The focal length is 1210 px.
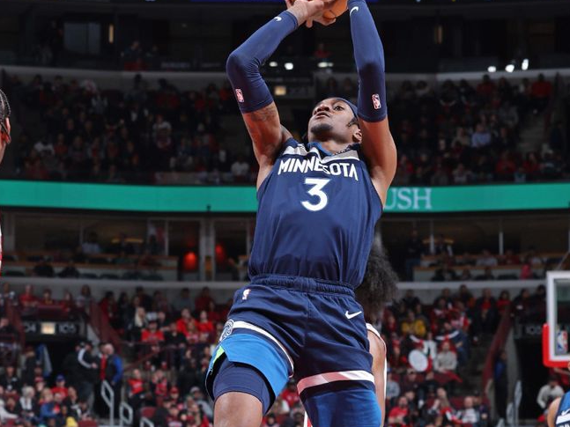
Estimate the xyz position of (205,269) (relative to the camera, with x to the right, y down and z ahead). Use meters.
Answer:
(-2.15, 1.53, 32.99)

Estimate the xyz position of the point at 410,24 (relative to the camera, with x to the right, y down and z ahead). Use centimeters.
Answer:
(378, -572, 3661)

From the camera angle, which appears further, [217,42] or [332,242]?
[217,42]

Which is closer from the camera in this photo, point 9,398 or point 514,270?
point 9,398

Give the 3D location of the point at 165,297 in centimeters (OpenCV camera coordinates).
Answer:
(-299, 209, 3035)

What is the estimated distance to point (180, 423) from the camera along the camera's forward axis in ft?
70.4

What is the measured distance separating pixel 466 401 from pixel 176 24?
18.7 m

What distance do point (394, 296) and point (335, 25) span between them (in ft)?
97.4

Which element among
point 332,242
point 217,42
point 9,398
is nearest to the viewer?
point 332,242

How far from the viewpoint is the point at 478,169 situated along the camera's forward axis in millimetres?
32344

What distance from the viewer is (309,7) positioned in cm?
606

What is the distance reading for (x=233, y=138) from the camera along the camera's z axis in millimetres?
34964

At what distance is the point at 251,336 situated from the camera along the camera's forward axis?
5.21 metres

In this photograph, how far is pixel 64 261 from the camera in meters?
30.9

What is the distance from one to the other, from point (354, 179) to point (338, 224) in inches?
13.4

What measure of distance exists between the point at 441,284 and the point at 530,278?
2231 millimetres

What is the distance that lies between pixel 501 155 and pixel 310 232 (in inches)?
1097

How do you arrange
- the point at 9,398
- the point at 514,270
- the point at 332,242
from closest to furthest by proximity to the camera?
1. the point at 332,242
2. the point at 9,398
3. the point at 514,270

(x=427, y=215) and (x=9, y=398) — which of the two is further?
(x=427, y=215)

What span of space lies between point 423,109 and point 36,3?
453 inches

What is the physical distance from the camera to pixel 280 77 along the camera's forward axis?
34.2m

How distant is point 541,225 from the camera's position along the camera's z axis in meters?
33.9

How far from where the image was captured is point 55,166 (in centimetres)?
3193
